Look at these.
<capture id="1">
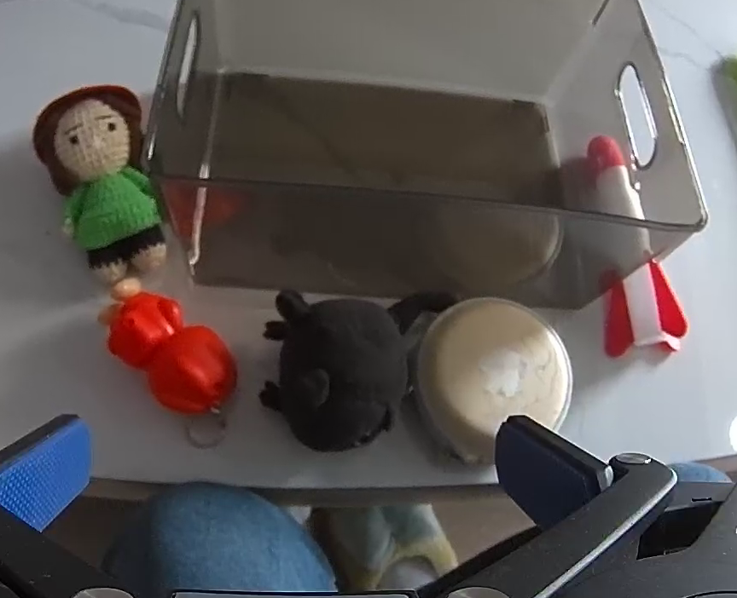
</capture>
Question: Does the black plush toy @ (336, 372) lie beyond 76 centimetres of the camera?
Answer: No

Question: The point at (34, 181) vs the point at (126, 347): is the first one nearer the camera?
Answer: No

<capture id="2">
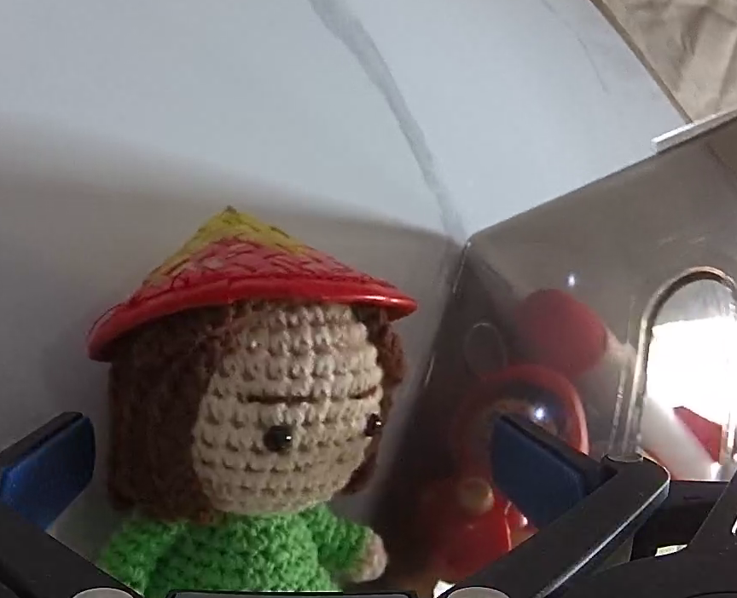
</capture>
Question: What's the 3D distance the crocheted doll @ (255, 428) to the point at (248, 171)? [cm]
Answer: Roughly 10.1 centimetres

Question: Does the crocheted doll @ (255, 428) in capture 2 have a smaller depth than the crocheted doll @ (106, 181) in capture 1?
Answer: Yes

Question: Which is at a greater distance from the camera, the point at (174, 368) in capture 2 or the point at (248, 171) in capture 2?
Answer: The point at (248, 171) in capture 2

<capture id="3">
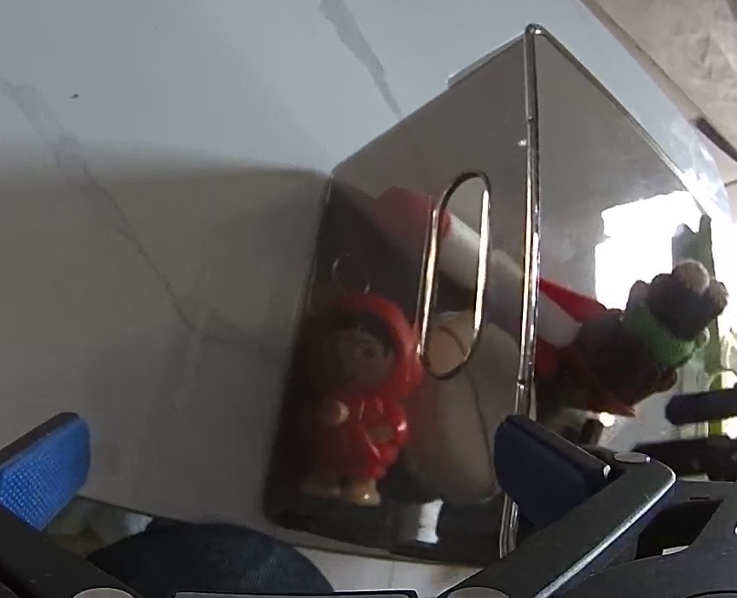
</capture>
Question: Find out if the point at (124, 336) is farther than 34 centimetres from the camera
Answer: No

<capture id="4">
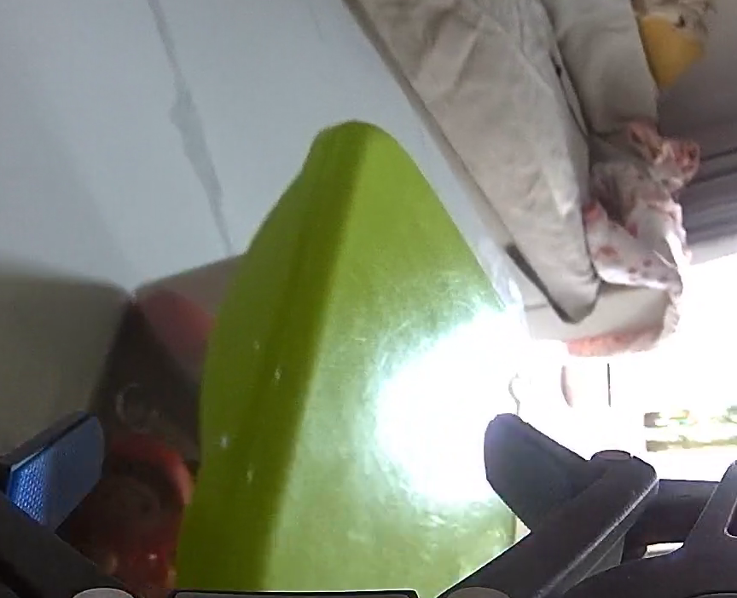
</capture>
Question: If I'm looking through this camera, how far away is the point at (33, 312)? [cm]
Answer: Roughly 25.0 centimetres

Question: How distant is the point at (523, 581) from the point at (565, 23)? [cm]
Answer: Roughly 177.9 centimetres

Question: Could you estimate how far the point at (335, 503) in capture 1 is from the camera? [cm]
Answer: Roughly 37.9 centimetres

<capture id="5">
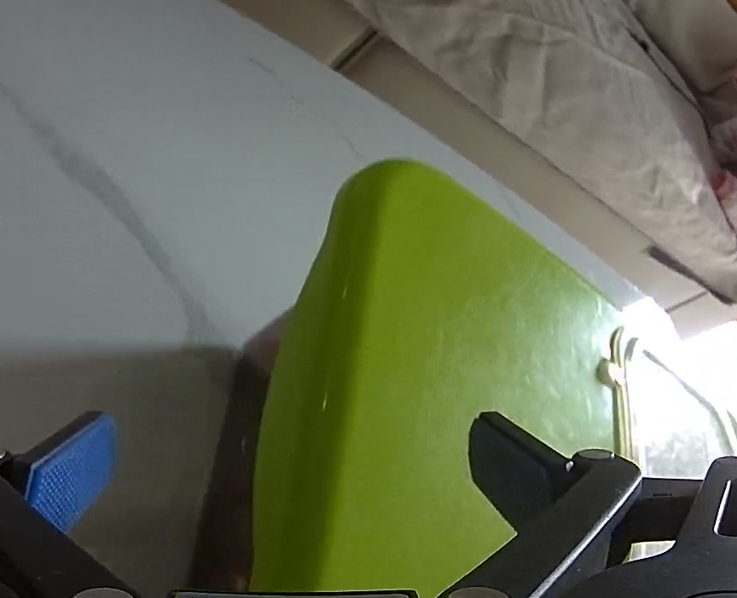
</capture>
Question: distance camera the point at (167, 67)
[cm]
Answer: Roughly 38.9 centimetres

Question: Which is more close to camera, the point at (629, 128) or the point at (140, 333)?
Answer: The point at (140, 333)

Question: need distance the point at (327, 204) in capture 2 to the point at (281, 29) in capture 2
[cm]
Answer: Roughly 6.9 centimetres

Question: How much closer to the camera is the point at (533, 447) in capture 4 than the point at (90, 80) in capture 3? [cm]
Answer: 13.6 centimetres

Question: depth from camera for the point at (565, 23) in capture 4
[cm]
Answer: Roughly 157.9 centimetres

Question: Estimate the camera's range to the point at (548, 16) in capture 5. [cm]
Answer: Roughly 93.1 centimetres

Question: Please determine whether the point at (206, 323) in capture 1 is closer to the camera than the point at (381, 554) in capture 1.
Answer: Yes

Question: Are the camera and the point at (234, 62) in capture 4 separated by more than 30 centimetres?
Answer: Yes

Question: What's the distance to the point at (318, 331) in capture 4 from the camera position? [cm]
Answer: Roughly 13.3 centimetres

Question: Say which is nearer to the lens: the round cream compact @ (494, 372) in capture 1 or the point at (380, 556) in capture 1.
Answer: The round cream compact @ (494, 372) in capture 1

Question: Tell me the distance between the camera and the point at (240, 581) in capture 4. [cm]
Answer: Roughly 10.6 centimetres

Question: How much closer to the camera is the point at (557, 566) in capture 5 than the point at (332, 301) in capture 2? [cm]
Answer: 5.8 centimetres

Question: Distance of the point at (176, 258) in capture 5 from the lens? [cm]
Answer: Roughly 33.9 centimetres

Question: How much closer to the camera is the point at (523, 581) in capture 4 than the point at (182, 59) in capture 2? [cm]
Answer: 12.0 centimetres

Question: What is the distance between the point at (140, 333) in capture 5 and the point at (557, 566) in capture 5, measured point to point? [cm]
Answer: Roughly 27.1 centimetres

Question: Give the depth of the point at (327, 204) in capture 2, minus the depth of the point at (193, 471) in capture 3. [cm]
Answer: -3.5 centimetres

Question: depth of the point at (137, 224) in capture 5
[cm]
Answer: Roughly 32.9 centimetres

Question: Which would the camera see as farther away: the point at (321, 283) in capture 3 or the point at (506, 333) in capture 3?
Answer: The point at (321, 283) in capture 3

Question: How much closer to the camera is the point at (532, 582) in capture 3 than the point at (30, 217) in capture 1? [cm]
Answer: 32.5 centimetres

